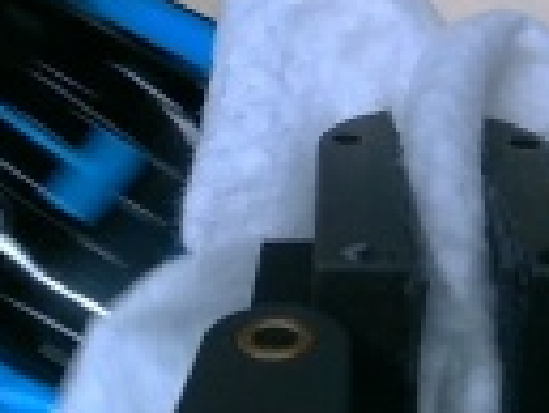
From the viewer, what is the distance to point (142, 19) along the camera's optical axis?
138mm

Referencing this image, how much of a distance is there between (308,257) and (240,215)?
0.038ft

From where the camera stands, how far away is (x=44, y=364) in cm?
12.1

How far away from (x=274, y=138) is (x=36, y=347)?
0.050 m

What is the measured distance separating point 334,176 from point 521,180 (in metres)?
0.017

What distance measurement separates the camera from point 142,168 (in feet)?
0.427

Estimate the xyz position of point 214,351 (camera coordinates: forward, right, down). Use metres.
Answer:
(0.068, -0.004, 0.010)

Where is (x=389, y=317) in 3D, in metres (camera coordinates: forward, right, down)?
(0.072, 0.009, 0.008)

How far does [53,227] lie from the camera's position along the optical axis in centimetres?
13.1

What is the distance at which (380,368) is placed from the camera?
7.4 cm

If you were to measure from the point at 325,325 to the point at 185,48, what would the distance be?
76 mm

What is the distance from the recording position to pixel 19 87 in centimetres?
13.8

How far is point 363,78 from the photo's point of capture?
0.090 m

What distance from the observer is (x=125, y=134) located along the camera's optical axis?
0.135 meters

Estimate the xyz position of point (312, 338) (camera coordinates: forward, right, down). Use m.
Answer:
(0.068, 0.003, 0.009)

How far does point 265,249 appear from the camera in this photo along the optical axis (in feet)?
0.275

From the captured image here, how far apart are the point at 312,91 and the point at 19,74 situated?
0.065 metres
